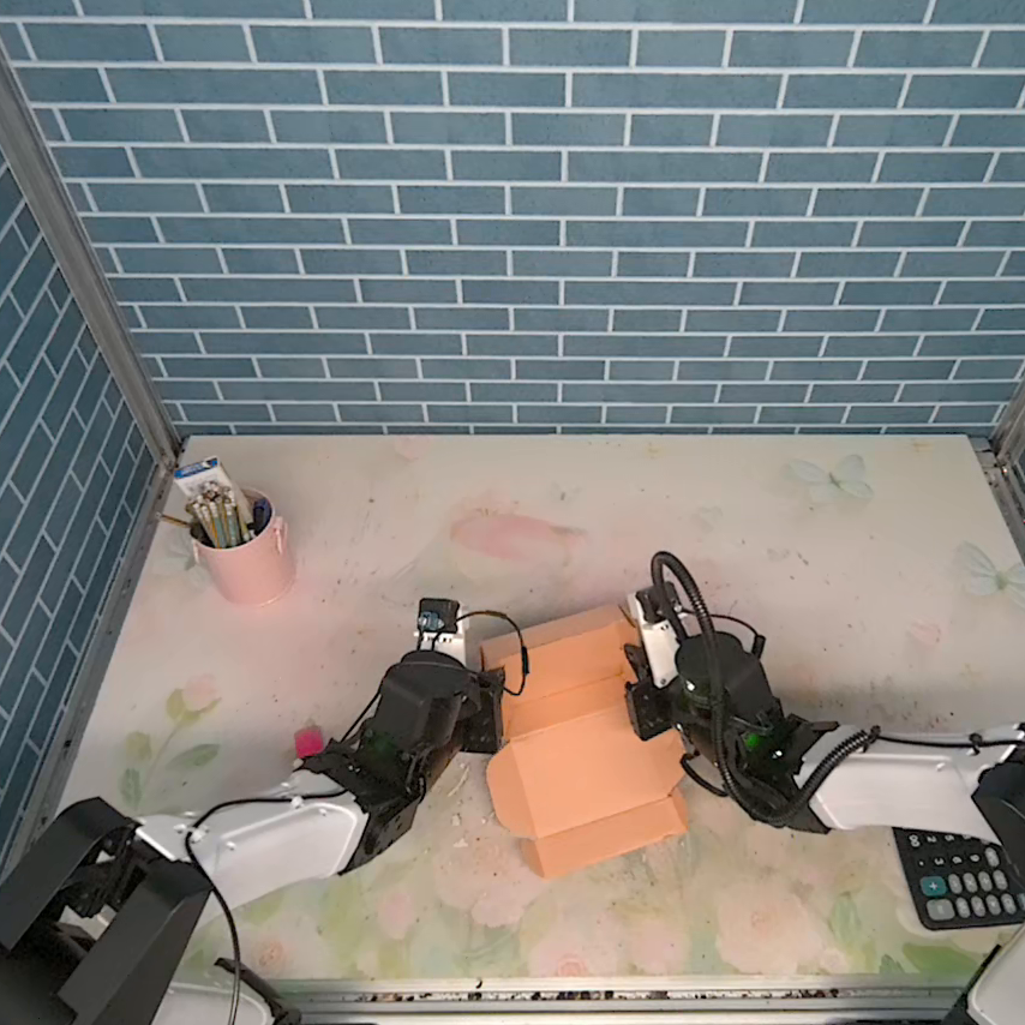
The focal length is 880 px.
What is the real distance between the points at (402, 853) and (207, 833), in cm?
39.7
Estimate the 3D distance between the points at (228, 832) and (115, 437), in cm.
78.1
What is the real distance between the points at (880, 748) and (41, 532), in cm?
88.5
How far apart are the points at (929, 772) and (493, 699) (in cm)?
37.9
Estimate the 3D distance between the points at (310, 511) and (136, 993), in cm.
76.7
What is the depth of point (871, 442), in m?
1.26
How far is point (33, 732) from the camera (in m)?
0.96
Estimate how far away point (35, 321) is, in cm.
96.2
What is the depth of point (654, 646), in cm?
81.3
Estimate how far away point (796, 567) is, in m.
1.12
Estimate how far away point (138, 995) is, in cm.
44.0
